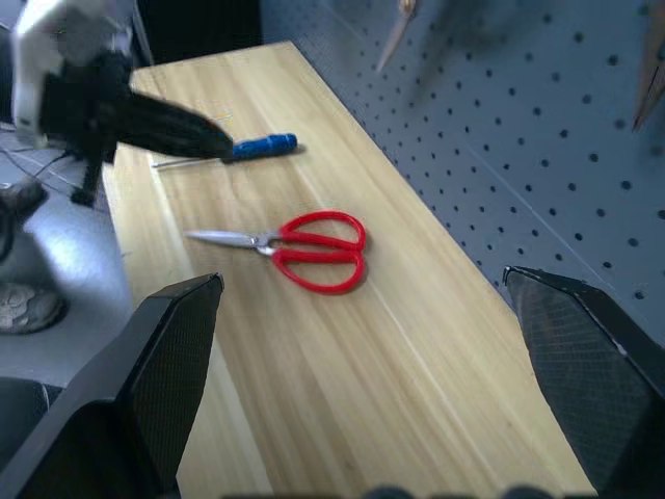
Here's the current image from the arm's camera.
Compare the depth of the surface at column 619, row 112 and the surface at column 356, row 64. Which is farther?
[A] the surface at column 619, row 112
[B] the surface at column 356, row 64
B
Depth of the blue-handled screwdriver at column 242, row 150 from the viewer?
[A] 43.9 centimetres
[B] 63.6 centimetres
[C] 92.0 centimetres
A
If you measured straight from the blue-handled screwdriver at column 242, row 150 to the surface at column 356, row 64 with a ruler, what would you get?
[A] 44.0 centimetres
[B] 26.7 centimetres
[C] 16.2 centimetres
C
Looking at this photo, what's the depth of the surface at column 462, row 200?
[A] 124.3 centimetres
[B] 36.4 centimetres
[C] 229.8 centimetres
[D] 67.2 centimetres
B
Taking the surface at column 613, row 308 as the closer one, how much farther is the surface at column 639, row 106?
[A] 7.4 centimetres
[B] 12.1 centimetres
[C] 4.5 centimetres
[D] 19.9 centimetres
B
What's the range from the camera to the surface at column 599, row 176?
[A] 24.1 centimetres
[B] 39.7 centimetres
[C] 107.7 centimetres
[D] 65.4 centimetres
A
